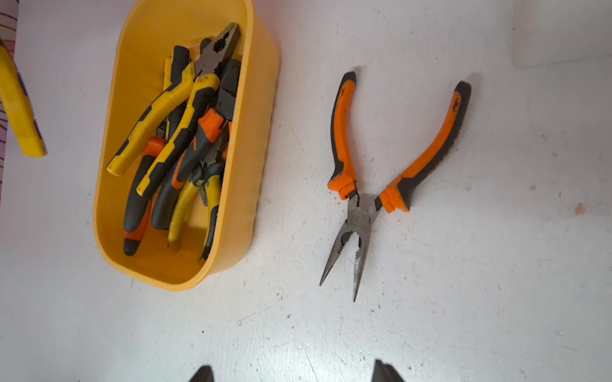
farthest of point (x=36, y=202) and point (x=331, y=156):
Point (x=36, y=202)
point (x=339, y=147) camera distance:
0.24 meters
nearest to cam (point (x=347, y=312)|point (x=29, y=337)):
Point (x=347, y=312)
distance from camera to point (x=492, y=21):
0.22 meters
